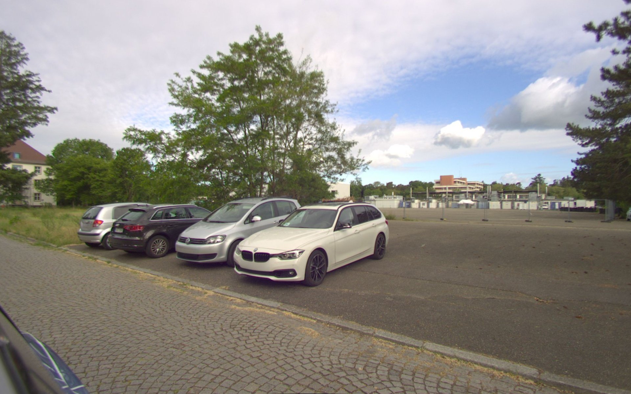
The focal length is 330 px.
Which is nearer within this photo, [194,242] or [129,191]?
[194,242]

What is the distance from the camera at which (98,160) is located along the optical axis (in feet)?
229

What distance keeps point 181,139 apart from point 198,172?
171 centimetres

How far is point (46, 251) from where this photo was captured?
10.5 metres

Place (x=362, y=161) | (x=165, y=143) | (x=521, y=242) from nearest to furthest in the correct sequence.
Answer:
1. (x=521, y=242)
2. (x=165, y=143)
3. (x=362, y=161)

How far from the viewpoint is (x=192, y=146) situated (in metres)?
15.4

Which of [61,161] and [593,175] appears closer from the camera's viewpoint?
[593,175]

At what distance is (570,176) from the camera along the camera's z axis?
4097cm

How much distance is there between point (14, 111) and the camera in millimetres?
55799

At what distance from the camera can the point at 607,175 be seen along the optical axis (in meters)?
33.9

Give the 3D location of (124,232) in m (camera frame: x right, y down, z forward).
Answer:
(-4.97, 0.94, 8.74)

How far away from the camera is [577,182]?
3993 cm

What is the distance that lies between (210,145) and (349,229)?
8.32 metres

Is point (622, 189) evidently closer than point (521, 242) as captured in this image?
No

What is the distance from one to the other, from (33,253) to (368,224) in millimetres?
9845

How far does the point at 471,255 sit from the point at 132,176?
213ft

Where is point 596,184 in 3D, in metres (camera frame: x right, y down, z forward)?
(29.70, -1.17, 34.07)

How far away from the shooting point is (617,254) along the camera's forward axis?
8.02m

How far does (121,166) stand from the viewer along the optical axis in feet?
193

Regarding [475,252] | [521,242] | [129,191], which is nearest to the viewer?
[475,252]

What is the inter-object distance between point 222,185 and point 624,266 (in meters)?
14.8

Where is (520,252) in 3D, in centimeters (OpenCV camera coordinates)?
(543, 142, 848)

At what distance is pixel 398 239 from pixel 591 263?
5258mm
